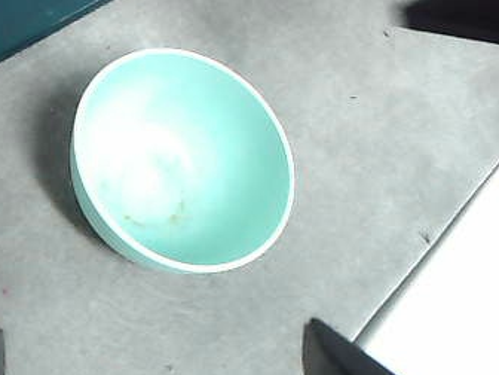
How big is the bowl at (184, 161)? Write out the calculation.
Physical size: about 12.1 cm
Edges: (182, 49), (182, 273)
Apparent size = 273 - 49 = 224 px
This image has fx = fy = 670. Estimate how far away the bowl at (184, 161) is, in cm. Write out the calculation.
Depth = focal length * physical size / apparent size = 670 * 12.1 / 224 = 36.2 cm
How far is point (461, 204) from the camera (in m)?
0.475
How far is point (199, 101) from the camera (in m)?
0.388
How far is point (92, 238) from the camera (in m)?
0.359
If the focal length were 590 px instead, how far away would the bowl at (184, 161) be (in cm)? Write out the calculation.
Depth = focal length * physical size / apparent size = 590 * 12.1 / 224 = 31.9 cm
